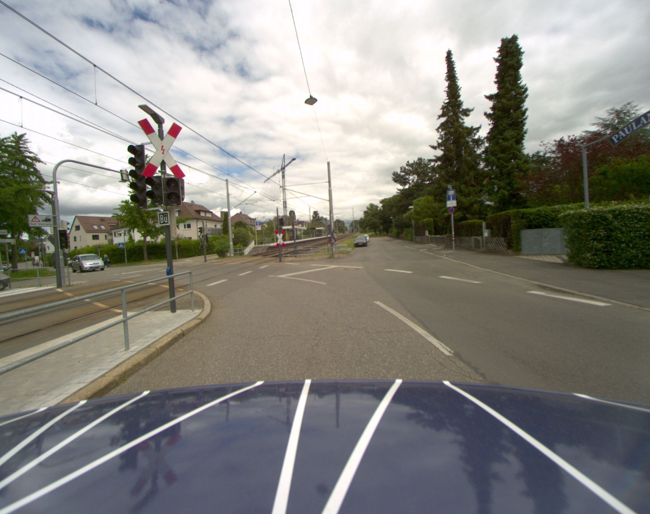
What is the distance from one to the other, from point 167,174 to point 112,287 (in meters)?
9.26

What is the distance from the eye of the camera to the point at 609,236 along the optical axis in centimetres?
882

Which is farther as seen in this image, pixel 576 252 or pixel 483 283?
pixel 576 252

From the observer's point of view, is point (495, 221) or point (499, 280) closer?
point (499, 280)

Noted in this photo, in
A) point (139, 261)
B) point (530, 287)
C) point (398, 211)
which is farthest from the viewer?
point (398, 211)

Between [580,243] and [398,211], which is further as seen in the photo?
[398,211]

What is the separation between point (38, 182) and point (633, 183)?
127 ft

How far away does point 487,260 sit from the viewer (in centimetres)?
1417

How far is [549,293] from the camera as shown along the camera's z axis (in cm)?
740

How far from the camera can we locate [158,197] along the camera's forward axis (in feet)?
111

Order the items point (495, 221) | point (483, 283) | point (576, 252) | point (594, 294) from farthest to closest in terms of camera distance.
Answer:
point (495, 221) → point (576, 252) → point (483, 283) → point (594, 294)

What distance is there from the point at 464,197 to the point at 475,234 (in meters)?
3.29

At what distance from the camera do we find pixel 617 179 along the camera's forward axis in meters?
12.0

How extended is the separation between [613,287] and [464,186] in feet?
47.3

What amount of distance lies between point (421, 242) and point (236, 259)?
22723mm

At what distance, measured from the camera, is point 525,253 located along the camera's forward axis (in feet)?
45.1

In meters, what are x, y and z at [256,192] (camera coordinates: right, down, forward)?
(-7.73, -7.16, 29.19)

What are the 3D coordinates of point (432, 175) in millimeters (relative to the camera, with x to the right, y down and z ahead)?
(19151, -14715, 48984)

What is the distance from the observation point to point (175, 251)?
37216mm

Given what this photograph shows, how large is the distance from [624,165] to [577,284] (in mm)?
8825

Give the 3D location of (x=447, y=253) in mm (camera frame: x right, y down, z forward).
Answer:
(8298, -284, 19047)

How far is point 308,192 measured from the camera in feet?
89.0

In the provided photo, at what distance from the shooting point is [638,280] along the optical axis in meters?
7.89
